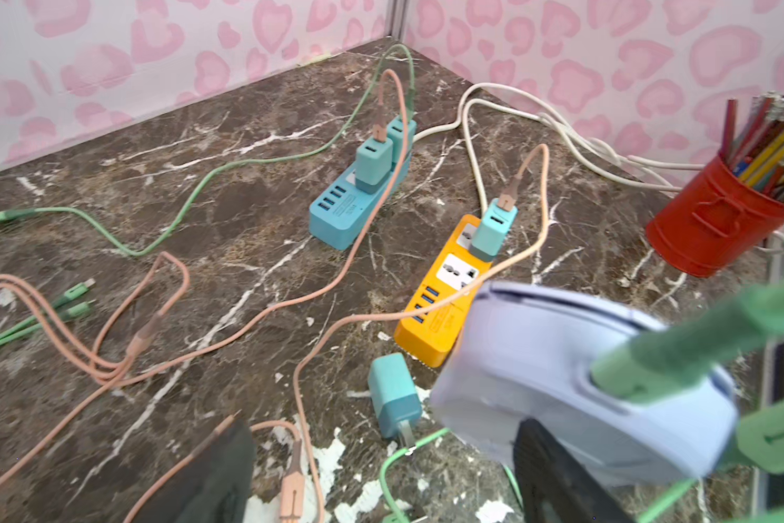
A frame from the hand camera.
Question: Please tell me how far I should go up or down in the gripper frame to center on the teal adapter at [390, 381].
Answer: 11.9 cm down

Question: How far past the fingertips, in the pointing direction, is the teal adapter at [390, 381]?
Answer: Approx. 12.5 cm

